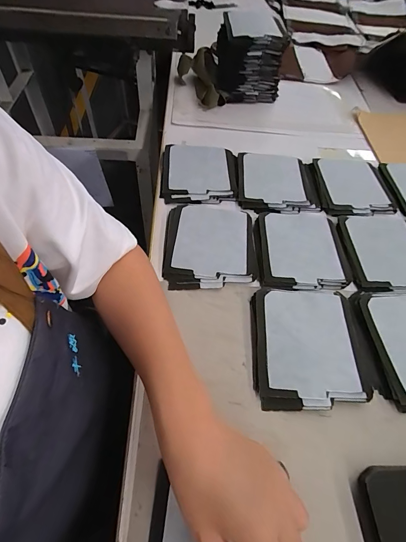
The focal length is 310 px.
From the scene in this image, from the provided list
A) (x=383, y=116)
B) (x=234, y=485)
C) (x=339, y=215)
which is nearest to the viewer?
(x=234, y=485)

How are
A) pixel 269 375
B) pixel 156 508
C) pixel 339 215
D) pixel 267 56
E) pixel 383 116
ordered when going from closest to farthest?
pixel 156 508, pixel 269 375, pixel 339 215, pixel 267 56, pixel 383 116

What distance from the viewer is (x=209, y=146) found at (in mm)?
598

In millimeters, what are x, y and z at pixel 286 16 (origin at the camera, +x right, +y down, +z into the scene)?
(285, -870, 1005)

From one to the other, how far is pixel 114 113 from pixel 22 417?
1624 mm

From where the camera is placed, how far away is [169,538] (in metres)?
0.297

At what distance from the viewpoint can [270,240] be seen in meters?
0.482

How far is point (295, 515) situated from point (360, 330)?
23.9 cm

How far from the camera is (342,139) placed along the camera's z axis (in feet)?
2.171

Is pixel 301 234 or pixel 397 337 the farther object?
pixel 301 234

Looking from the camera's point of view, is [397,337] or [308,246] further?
[308,246]

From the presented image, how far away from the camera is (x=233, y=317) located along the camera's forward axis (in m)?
0.417

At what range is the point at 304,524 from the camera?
261mm

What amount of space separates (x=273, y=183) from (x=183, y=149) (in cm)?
18.6

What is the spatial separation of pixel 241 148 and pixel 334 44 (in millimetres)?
716

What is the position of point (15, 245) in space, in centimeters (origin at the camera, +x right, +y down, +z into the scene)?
(-13.5, -1.9, 22.6)

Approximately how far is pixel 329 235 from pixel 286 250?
8.5cm

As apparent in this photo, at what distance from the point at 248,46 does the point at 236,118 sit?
0.457 ft

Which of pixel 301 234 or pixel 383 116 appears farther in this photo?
pixel 383 116

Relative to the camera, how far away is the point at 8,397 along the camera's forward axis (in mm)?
221

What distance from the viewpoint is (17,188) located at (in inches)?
8.55

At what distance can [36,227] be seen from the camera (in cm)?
23.6

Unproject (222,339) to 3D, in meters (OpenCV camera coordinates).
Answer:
(0.025, 0.086, 0.401)
